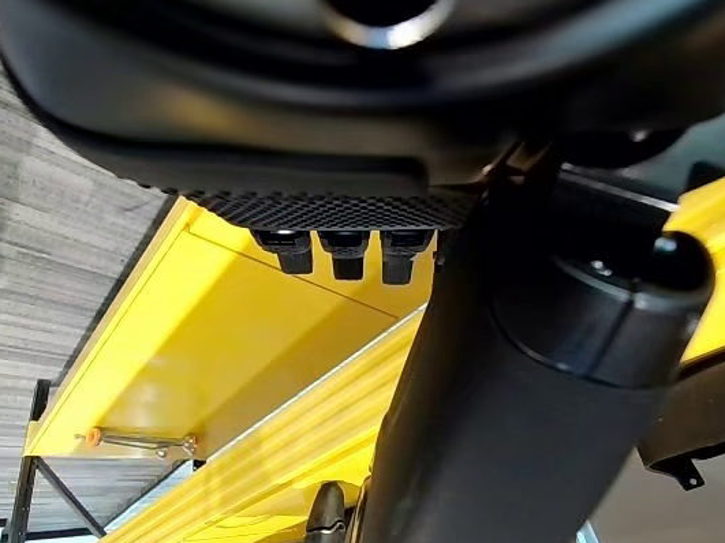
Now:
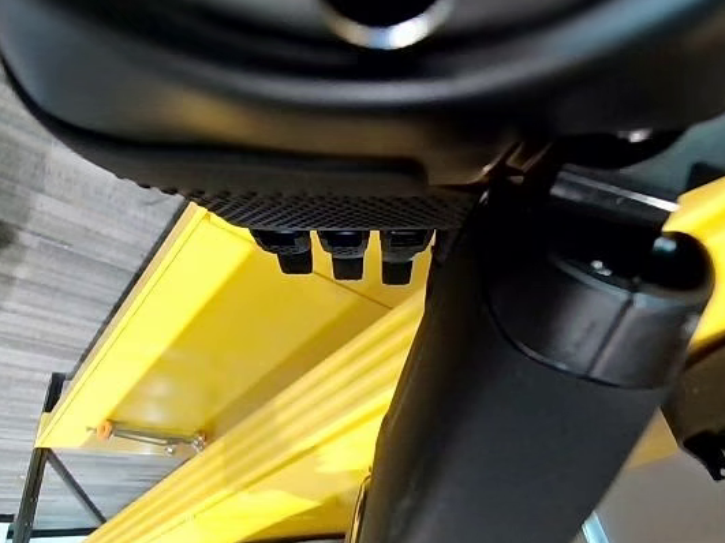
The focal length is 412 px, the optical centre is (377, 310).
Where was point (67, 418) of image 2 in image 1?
[55, 426]
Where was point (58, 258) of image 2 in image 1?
[37, 267]
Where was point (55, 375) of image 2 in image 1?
[40, 382]
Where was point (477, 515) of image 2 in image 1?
on the gripper
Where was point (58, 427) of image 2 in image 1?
[46, 435]
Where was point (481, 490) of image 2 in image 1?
on the gripper
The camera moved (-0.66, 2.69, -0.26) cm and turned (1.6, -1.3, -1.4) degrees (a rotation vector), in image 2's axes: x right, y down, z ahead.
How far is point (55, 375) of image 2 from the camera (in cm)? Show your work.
Same point in image 1: (40, 382)
Lens distortion: small
With the camera's turn undone = (40, 382) rotated by (-1.6, 1.3, 1.4) degrees = (52, 384)
Disparity in y = 384 − 375 = 9 px, too small to triangulate
Depth by eye ≈ 109.9 cm
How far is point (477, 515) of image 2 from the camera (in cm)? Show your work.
Same point in image 1: it moves with the camera, so can't triangulate
Depth by eye ≈ 7.5 cm
